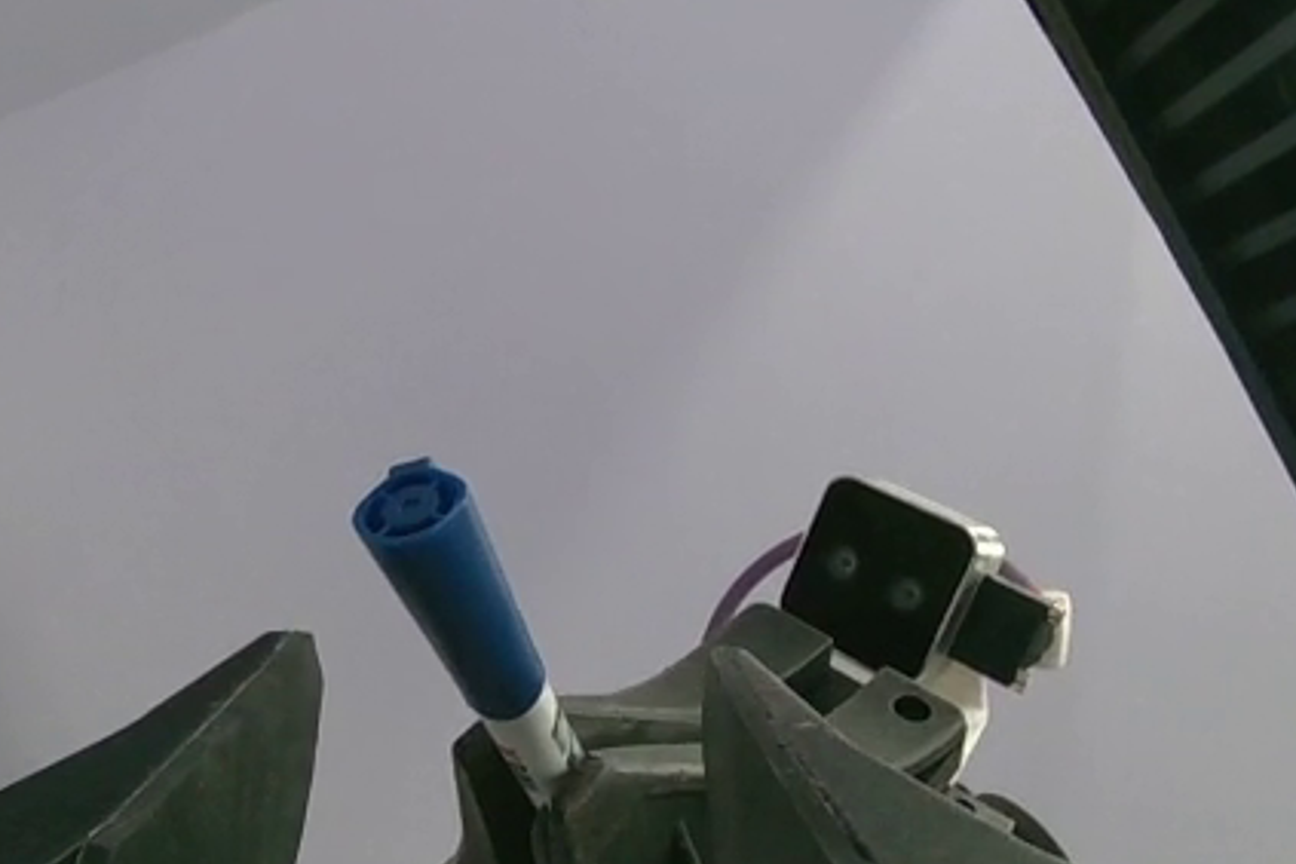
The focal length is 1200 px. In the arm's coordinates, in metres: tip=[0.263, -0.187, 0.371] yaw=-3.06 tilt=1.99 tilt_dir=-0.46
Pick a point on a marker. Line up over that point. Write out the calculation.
Marker: at (421, 525)
Spot straight below the gripper: (496, 677)
Offset right in the picture ~ -0.015 m
Offset up in the picture ~ -0.031 m, after correcting for the viewing angle (in raw pixels, the point is above the landing spot)
Picture right, in the arm's axes = (cos(yaw), sin(yaw)) = (cos(-3.06), sin(-3.06)) = (-0.997, -0.082)
Picture up, in the arm's axes = (-sin(yaw), cos(yaw)) = (0.082, -0.997)
Move = offset right * picture right + offset up * picture up = -0.015 * (-0.997, -0.082) + (-0.031) * (0.082, -0.997) = (0.012, 0.032) m
Goal = tip + move = (0.263, -0.187) + (0.012, 0.032) = (0.275, -0.155) m
Length of the move = sqrt(0.012**2 + 0.032**2) = 0.034 m
Already lined up (within 0.02 m)? 0.034 >= 0.02, so no
